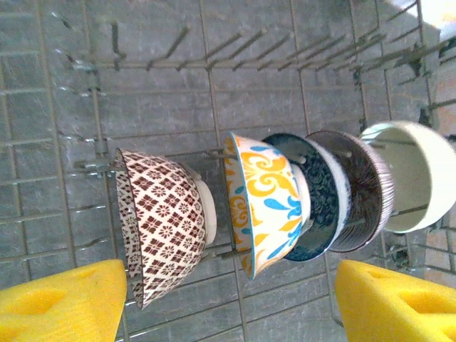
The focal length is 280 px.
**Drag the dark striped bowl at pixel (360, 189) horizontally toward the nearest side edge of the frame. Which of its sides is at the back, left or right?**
left

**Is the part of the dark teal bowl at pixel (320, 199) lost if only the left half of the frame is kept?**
yes

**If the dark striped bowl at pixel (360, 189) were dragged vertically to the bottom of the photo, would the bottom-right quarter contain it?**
yes

